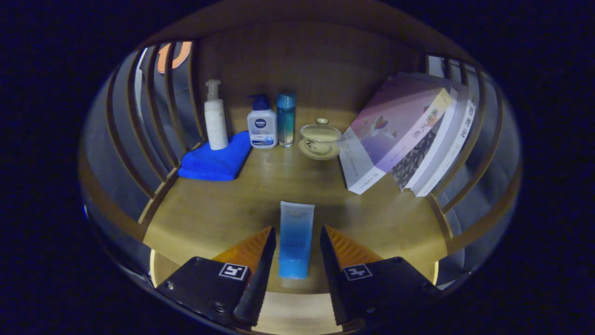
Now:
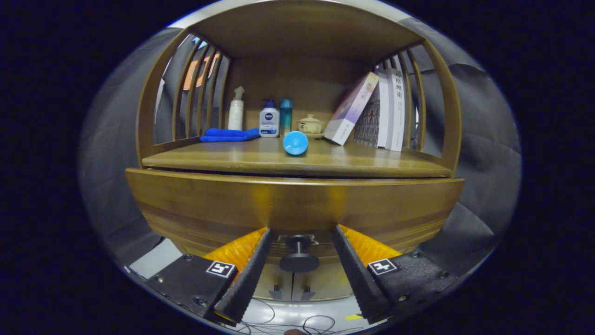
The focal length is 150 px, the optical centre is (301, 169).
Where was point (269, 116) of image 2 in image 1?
[261, 123]
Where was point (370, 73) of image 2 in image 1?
[441, 89]
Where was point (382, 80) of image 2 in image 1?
[451, 103]
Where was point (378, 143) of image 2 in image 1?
[406, 185]
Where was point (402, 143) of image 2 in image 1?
[432, 189]
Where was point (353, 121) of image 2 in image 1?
[387, 169]
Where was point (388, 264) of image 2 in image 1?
on the gripper
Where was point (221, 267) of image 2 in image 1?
on the gripper
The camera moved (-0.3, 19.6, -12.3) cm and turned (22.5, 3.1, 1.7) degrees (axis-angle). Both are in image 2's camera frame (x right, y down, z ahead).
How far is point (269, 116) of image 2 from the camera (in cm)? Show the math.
In image 1: (261, 123)
Lens distortion: too large to triangulate
Depth ≈ 42.0 cm
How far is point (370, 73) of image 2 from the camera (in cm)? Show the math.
In image 1: (441, 89)
Lens distortion: too large to triangulate
Depth ≈ 26.9 cm
